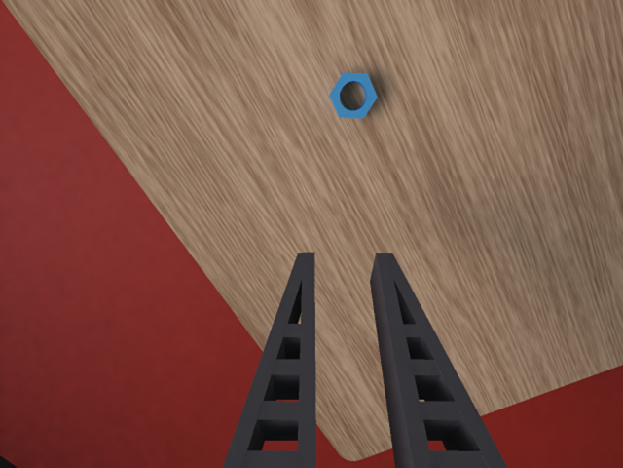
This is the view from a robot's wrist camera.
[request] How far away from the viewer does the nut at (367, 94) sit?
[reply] 6.2 inches
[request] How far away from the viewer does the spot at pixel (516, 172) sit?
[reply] 7.1 inches
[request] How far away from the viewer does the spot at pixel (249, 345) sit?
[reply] 8.9 inches
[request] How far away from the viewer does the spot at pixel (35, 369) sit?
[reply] 9.3 inches
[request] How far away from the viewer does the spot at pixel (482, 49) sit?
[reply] 6.3 inches
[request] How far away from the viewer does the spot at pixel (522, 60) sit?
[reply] 6.4 inches
